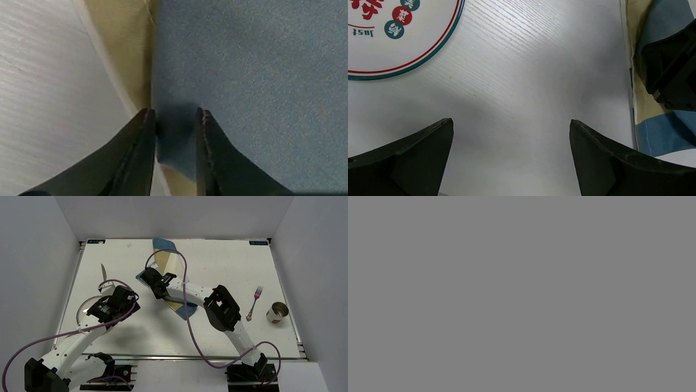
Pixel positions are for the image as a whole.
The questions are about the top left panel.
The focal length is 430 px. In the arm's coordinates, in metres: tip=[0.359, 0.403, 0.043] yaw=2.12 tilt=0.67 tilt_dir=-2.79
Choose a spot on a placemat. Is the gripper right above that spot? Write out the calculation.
Placemat: at (324, 23)
Where the gripper would land: (169, 105)
Offset right in the picture ≈ 0.062 m
Offset up in the picture ≈ 0.031 m
Picture right, in the arm's axes = (cos(yaw), sin(yaw)) = (cos(2.12), sin(2.12)) = (-0.522, 0.853)
Picture up, in the arm's axes = (-sin(yaw), cos(yaw)) = (-0.853, -0.522)
Move = offset right · picture right + offset up · picture up = 0.062 · (-0.522, 0.853) + 0.031 · (-0.853, -0.522) = (-0.059, 0.037) m
Goal = tip + move = (0.359, 0.403) + (-0.059, 0.037) = (0.300, 0.440) m
Distance to move = √((-0.059)² + 0.037²) = 0.070 m
Lined up (within 0.02 m)? 0.070 ≥ 0.02, so no
